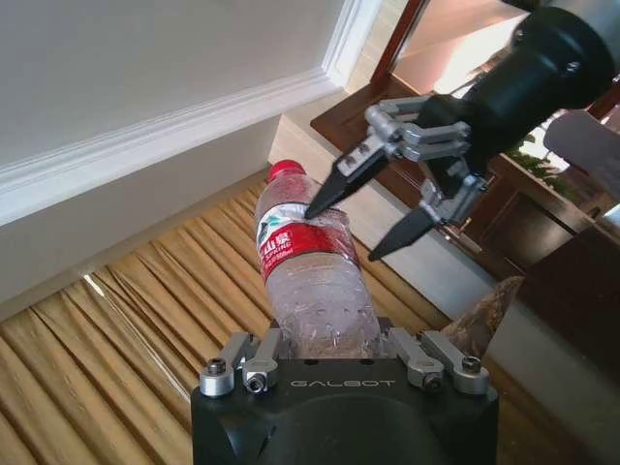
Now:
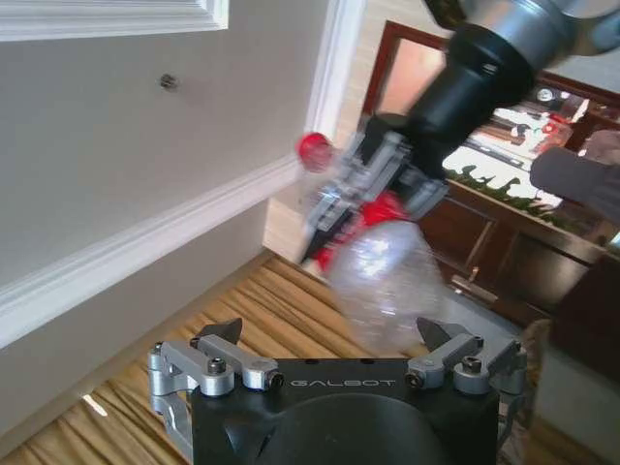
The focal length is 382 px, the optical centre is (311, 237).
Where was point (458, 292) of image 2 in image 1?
[447, 238]
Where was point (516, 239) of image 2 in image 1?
[514, 198]
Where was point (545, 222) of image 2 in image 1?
[547, 185]
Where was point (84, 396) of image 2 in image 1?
[84, 276]
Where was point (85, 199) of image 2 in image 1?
[98, 85]
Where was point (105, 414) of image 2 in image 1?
[102, 294]
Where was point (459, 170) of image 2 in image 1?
hidden
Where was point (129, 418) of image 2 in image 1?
[124, 300]
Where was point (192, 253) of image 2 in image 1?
[198, 158]
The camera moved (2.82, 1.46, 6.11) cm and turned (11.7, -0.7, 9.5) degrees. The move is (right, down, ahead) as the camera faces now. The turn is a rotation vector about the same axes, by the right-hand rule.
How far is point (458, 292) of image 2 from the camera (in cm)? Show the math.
Same point in image 1: (447, 238)
Lens distortion: small
Corrected for the turn = (447, 238) rotated by (-11.7, 0.7, -9.5) degrees = (459, 293)
Parallax in x = 459 - 458 = 1 px, too small to triangulate
Depth by eye ≈ 202.6 cm
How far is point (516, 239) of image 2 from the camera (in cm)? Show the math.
Same point in image 1: (514, 198)
Lens distortion: small
Corrected for the turn = (514, 198) rotated by (-11.7, 0.7, -9.5) degrees = (515, 243)
Parallax in y = 243 - 239 = 4 px, too small to triangulate
Depth by eye ≈ 228.1 cm
